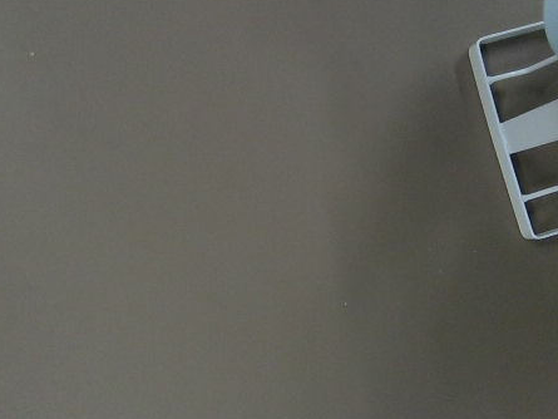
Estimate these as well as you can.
Operator: Where along the depth axis is point (x=444, y=218), counting from the camera? Roughly is fine.
Robot: It's about 15 inches away.
Operator: Where along the depth axis is point (x=92, y=57), counting from the camera? Roughly is fine.
Robot: It's about 15 inches away.
Operator: Where along the depth axis is point (x=94, y=133), counting from the camera? Roughly is fine.
Robot: It's about 15 inches away.
